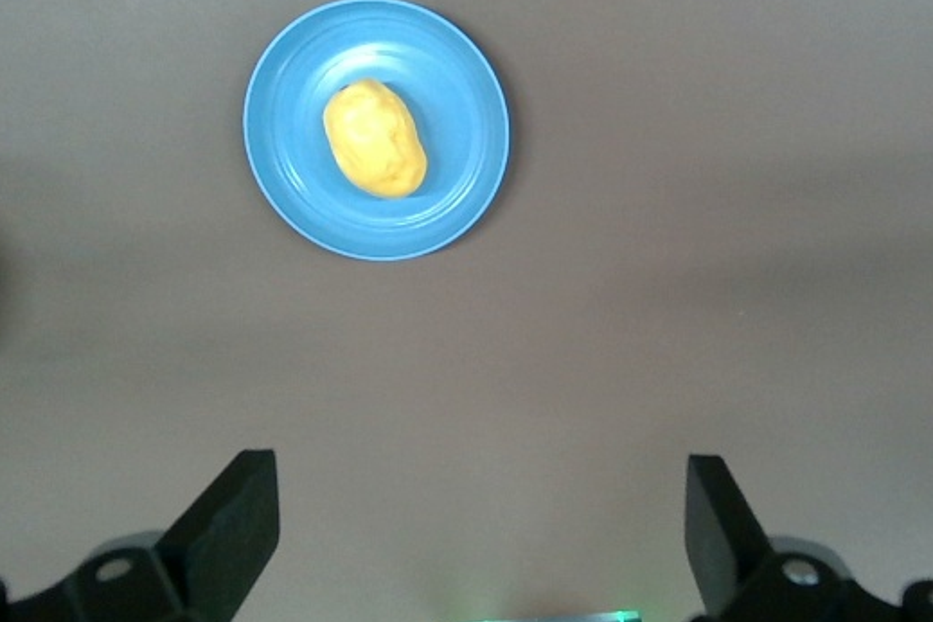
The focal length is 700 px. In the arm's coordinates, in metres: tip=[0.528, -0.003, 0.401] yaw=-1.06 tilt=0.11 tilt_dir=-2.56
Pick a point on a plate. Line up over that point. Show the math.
Plate: at (392, 42)
Spot straight below the gripper: (511, 177)
Error right in the picture ≈ -0.087 m
Error up in the picture ≈ 0.106 m
Picture right, in the arm's axes = (cos(yaw), sin(yaw)) = (cos(-1.06), sin(-1.06)) = (0.489, -0.872)
Picture up, in the arm's axes = (-sin(yaw), cos(yaw)) = (0.872, 0.489)
Move = error right × picture right + error up × picture up = -0.087 × (0.489, -0.872) + 0.106 × (0.872, 0.489) = (0.050, 0.128) m
New position = tip + move = (0.528, -0.003) + (0.050, 0.128) = (0.578, 0.125) m
Distance to move = √(0.050² + 0.128²) = 0.137 m
Lined up before moving (within 0.02 m)? 0.137 ≥ 0.02, so no
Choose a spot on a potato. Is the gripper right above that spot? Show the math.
Potato: at (369, 123)
Spot straight below the gripper: (511, 177)
Error right in the picture ≈ -0.101 m
Error up in the picture ≈ 0.050 m
Picture right, in the arm's axes = (cos(yaw), sin(yaw)) = (cos(-1.06), sin(-1.06)) = (0.489, -0.872)
Picture up, in the arm's axes = (-sin(yaw), cos(yaw)) = (0.872, 0.489)
Move = error right × picture right + error up × picture up = -0.101 × (0.489, -0.872) + 0.050 × (0.872, 0.489) = (-0.006, 0.113) m
New position = tip + move = (0.528, -0.003) + (-0.006, 0.113) = (0.522, 0.110) m
Distance to move = √((-0.006)² + 0.113²) = 0.113 m
Lined up (within 0.02 m)? 0.113 ≥ 0.02, so no
